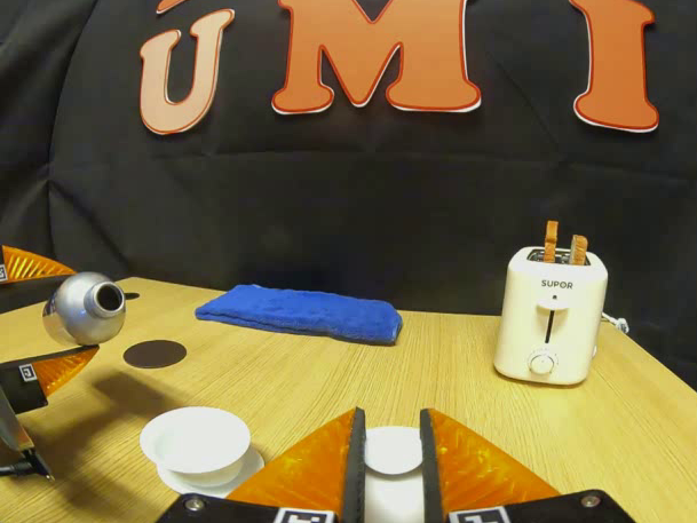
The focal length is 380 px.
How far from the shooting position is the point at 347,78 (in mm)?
524

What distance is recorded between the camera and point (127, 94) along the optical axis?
0.67 metres

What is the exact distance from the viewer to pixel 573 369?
1.075 feet

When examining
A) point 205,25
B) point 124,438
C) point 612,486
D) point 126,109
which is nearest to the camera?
point 612,486

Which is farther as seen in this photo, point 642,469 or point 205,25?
point 205,25

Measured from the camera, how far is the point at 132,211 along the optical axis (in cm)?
75.9

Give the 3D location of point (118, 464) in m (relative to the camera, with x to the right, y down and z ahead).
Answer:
(-0.201, 0.192, 0.216)

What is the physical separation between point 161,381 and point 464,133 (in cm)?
55.9

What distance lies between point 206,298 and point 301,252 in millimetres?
228

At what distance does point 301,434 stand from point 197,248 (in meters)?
0.55

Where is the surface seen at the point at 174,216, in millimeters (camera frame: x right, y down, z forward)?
(-377, -105, 721)

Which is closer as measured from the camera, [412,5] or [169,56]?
[412,5]

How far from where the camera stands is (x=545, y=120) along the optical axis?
44.0cm

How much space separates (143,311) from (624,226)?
2.740 ft

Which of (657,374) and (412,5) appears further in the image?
(412,5)

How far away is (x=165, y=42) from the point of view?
2.002ft

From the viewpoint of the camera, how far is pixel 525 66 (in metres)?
0.42

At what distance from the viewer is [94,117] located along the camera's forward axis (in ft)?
2.40

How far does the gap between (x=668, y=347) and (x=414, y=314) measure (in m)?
0.48

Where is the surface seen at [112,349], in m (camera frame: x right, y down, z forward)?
(-0.345, 0.144, 0.436)

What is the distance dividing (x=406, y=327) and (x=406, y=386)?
189 millimetres

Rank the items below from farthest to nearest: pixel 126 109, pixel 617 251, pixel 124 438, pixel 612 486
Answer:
1. pixel 126 109
2. pixel 617 251
3. pixel 124 438
4. pixel 612 486

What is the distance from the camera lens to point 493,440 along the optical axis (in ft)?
0.88
